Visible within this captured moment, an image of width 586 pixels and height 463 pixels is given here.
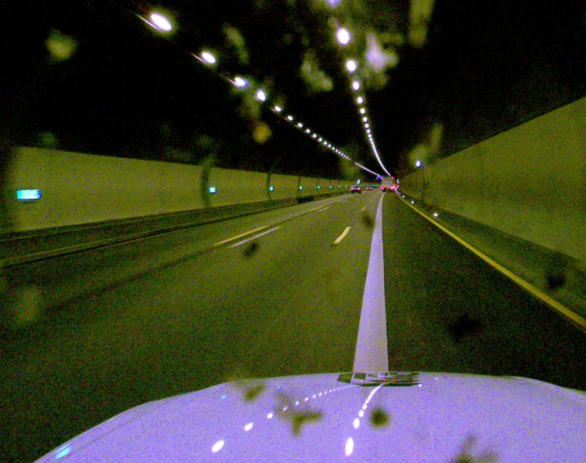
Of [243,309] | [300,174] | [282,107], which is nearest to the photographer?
[243,309]

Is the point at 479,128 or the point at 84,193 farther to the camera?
the point at 84,193

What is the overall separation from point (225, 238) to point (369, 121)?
3212 centimetres

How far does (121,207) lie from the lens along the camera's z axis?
86.1 ft

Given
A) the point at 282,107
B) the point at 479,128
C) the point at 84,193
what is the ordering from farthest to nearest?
the point at 282,107, the point at 84,193, the point at 479,128

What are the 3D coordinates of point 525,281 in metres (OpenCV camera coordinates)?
(3.69, 0.79, 7.53)

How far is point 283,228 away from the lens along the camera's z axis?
18562 mm

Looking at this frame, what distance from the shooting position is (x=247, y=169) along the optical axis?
47.7 metres

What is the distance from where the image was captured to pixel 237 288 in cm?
770

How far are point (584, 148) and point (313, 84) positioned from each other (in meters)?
25.4

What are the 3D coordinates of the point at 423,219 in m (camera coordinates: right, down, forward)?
(5.84, -0.49, 21.44)

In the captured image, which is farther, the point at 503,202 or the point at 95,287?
the point at 503,202

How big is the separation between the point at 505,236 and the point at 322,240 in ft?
16.5

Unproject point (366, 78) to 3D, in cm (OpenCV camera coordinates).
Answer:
(414, -835, 2674)

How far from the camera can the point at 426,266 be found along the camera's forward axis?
9203 mm

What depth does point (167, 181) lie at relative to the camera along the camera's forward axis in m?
31.6

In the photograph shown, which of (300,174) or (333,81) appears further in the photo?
(300,174)

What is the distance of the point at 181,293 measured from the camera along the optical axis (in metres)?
7.64

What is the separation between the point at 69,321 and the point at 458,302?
4.62 m

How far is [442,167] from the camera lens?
30012 millimetres

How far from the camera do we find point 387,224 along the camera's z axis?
764 inches

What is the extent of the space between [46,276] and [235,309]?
15.2ft

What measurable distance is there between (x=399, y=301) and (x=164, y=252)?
23.0 ft
